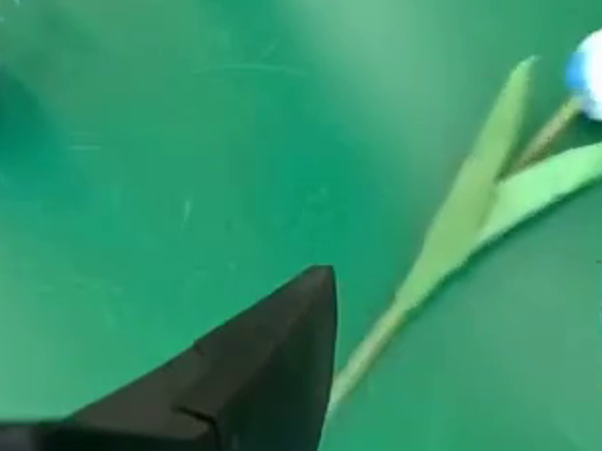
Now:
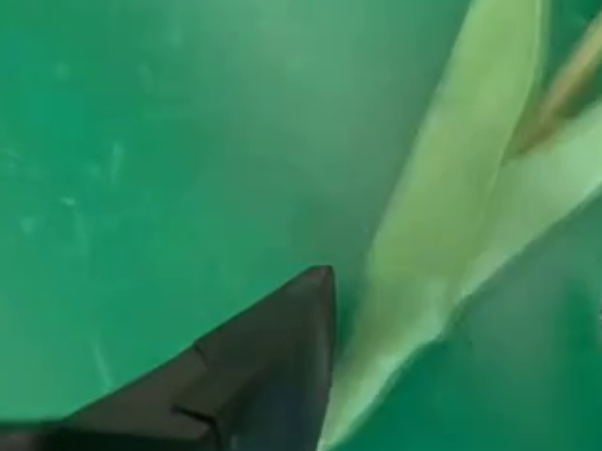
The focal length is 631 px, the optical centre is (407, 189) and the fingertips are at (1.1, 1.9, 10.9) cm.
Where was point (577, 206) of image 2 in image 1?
[535, 208]
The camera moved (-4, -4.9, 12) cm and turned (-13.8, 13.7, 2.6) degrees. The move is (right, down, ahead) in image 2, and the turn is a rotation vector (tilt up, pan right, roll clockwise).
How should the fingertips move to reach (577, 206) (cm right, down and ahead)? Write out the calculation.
Same point in image 1: (535, 208)
Lens distortion: small
Corrected for the turn = (535, 208) rotated by (13.8, -13.7, -2.6) degrees = (380, 52)
Shift in x = 380 - 577 = -197 px
Pixels from centre = 380 - 407 = -27 px
Depth = (focal length · move right - pixels from centre · move ahead) / shift = (631 · (-4) - (-27) · 12) / (-197) = (-2524 - (-324)) / (-197) = -2200 / (-197) = 11.2 cm
Right of the camera = (x - centre x) · depth / focal length = (577 - 407) · 11.2 / 631 = 3.0 cm
Down from the camera = (y - centre y) · depth / focal length = (206 - 189) · 11.2 / 631 = 0.3 cm
Offset = (right, down, depth) - fingertips = (3.0, 0.3, 11.2) - (1.1, 1.9, 10.9) = (1.9, -1.6, 0.3) cm
Would the fingertips close on that exact spot? maybe
